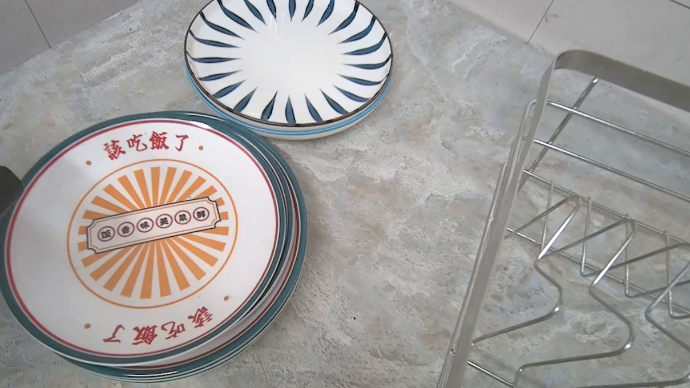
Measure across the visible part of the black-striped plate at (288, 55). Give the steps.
Real size ~ 20.3 cm
Edge pixels: (183, 50), (391, 68)
Size in pixels = sqrt((391 - 183)**2 + (68 - 50)**2) = 209 px
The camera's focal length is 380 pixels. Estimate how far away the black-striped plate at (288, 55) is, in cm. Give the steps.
Depth = focal length * real size / size in pixels = 380 * 20.3 / 209 = 36.9 cm
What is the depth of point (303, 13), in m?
0.418
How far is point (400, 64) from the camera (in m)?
0.415
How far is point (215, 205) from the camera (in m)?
0.284
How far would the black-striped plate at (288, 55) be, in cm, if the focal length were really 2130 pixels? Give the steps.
Depth = focal length * real size / size in pixels = 2130 * 20.3 / 209 = 206.9 cm
